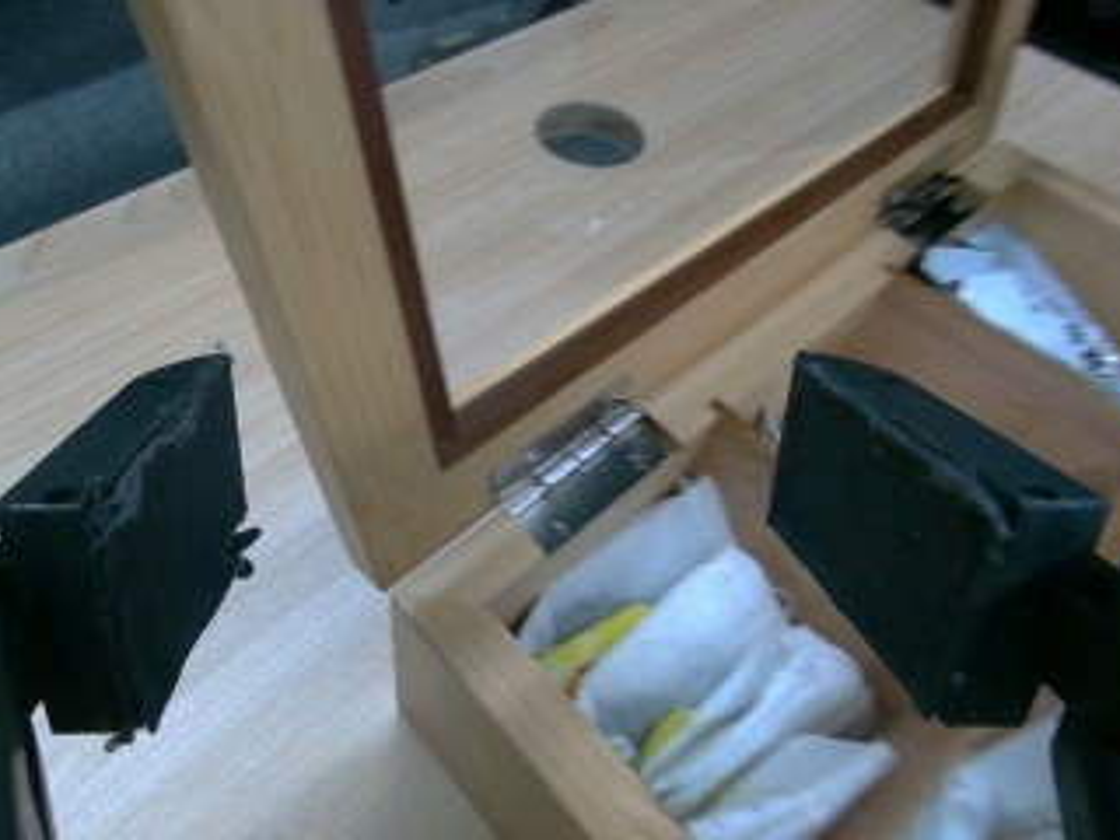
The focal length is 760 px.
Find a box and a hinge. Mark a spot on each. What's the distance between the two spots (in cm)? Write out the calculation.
Box: at (663, 225), depth ≈ 30.9 cm
Hinge: at (575, 470), depth ≈ 15.2 cm
Gap across the image ≈ 10.8 cm
Depth gap = 30.9 − 15.2 = 15.7 cm
Straight-line distance = √(gap across the image² + depth gap²) = √(10.8² + 15.7²) = 19.1 cm
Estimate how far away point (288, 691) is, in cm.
19.6
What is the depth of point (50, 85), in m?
1.471
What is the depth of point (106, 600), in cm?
6.1
